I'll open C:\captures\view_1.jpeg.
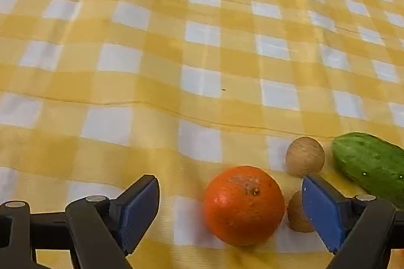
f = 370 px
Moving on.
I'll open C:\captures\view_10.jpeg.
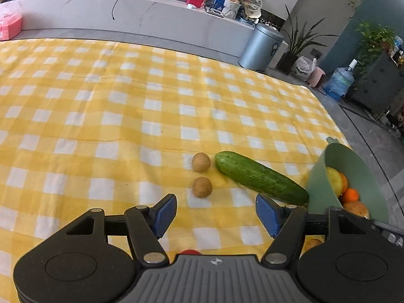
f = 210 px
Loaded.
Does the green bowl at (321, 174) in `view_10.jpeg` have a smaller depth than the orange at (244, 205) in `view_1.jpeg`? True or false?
false
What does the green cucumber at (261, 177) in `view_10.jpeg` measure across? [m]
0.038
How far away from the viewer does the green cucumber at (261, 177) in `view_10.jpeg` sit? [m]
0.279
